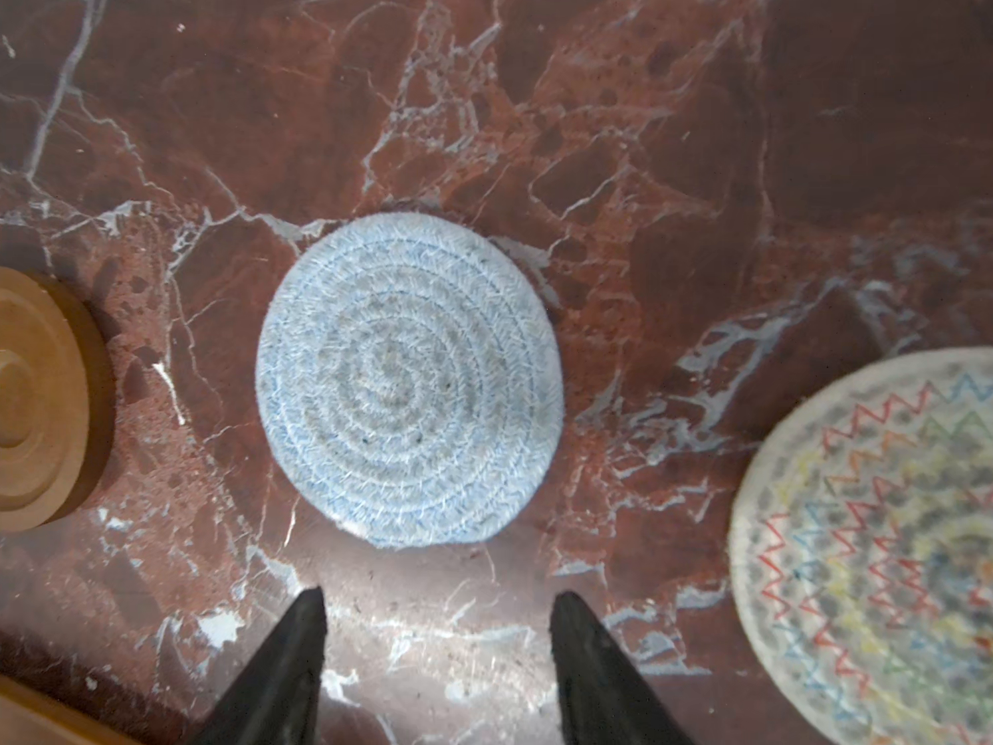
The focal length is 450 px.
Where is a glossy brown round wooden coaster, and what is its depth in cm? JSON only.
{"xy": [12, 419], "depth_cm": 20.0}
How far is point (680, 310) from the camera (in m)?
0.13
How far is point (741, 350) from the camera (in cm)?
12.8
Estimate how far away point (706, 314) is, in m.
0.13
